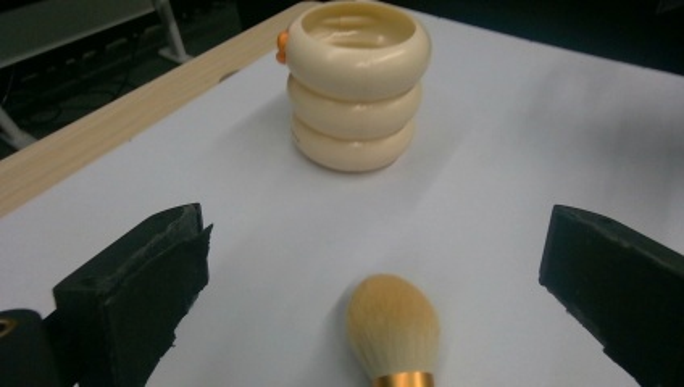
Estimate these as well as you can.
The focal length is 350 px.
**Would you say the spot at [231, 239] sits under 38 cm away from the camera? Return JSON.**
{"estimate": true}

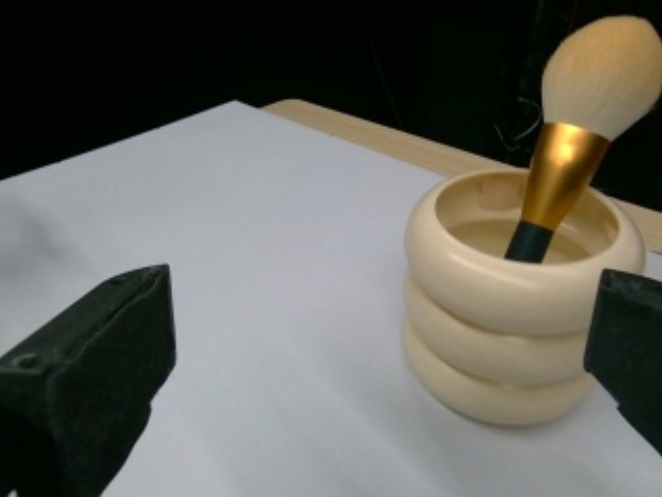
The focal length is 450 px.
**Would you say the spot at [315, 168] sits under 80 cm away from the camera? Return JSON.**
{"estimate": true}

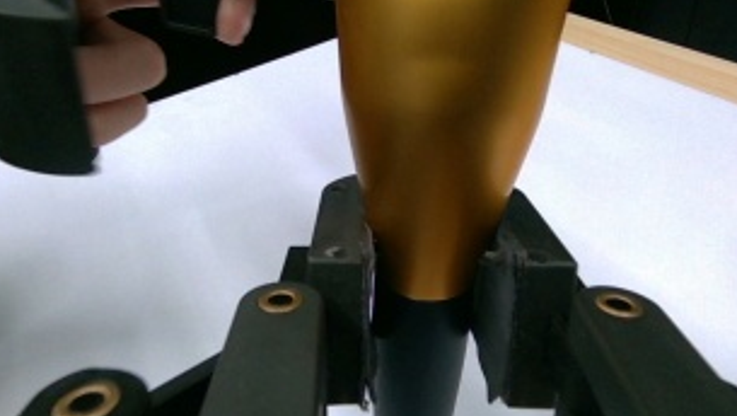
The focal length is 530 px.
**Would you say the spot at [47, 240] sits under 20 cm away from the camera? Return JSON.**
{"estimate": false}

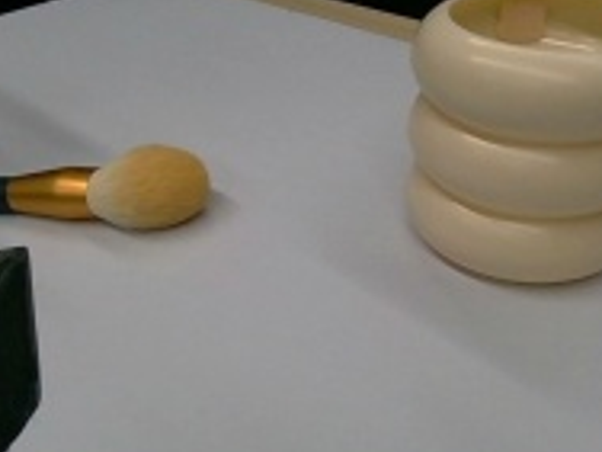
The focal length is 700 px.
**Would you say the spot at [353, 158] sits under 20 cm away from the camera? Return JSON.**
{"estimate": false}

